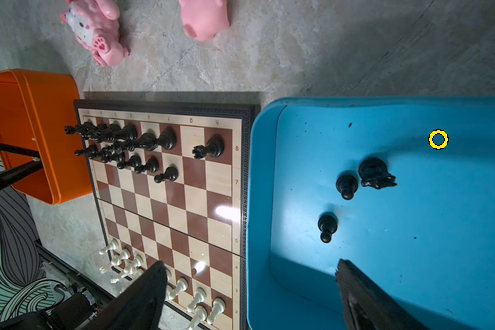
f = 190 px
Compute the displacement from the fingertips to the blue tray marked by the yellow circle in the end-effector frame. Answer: right by 12.2 centimetres, up by 4.7 centimetres and forward by 5.1 centimetres
